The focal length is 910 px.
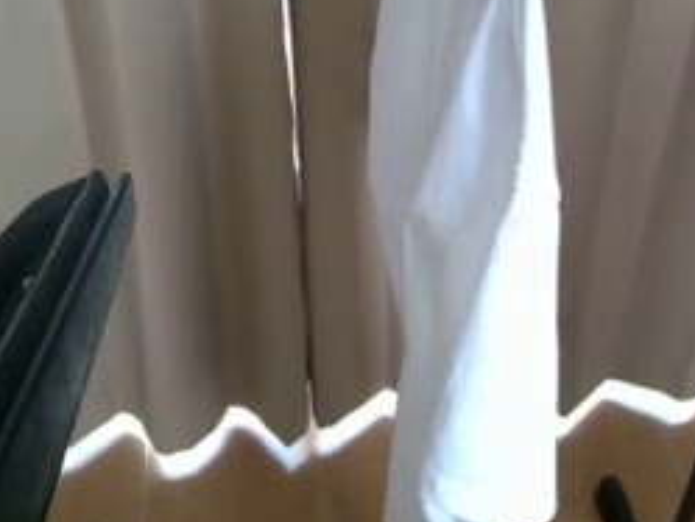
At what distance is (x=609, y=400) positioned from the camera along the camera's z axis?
4.952 feet

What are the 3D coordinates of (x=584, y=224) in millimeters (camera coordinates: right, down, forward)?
(322, -51, 1226)

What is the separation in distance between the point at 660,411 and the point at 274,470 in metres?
0.635

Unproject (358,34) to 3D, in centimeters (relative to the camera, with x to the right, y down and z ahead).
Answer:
(1.3, -25.7, 102.6)

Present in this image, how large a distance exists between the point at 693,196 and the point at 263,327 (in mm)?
629

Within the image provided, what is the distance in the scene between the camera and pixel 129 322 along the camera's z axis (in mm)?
1279

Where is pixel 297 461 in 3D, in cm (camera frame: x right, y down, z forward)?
(-7.7, 30.7, 142.4)

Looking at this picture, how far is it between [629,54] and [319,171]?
0.400 meters

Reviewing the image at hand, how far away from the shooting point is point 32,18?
990mm

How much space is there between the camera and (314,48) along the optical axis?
41.01 inches

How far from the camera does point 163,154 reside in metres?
1.116

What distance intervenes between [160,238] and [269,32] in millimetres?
318

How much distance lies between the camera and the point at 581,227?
1.231 m

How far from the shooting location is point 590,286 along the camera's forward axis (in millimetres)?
1296

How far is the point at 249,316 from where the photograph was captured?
4.261ft

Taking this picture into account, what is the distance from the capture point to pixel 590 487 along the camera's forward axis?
54.55 inches

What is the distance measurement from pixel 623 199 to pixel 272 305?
503 millimetres
